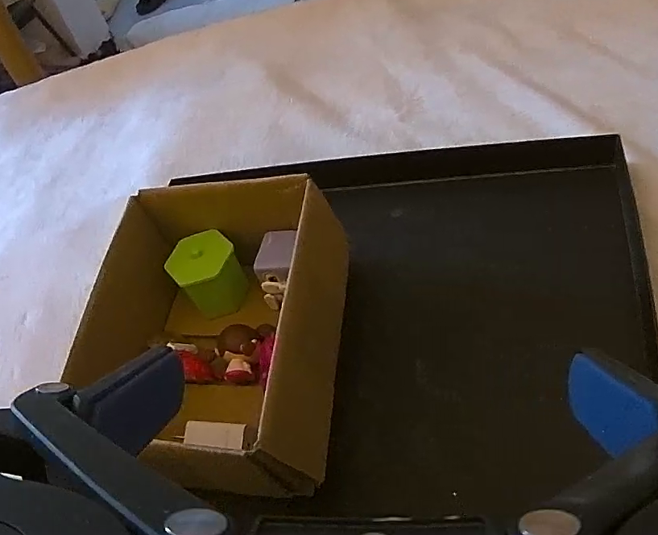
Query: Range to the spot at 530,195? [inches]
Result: 18.6 inches.
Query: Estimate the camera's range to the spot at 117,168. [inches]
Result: The spot at 117,168 sits about 27.5 inches away.
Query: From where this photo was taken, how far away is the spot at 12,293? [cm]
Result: 61.1 centimeters or so.
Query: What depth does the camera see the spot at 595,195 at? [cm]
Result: Depth: 45.2 centimeters.
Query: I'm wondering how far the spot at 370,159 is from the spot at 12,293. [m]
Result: Around 0.425 meters, point to point.
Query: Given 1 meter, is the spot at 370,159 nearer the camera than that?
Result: Yes
